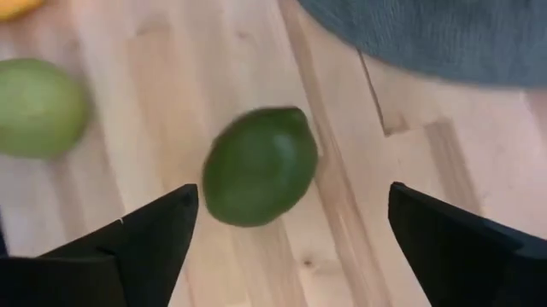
Which way should you move, and how far in each direction, so you point directly at the green fruit @ (44, 107)?
1: 182mm left, 15mm up
2: 182mm right, 15mm up
1

How much farther forward along the tool axis is the green fruit @ (44, 107) than the fingertips?
1: 227mm
2: 53mm
3: 110mm
3

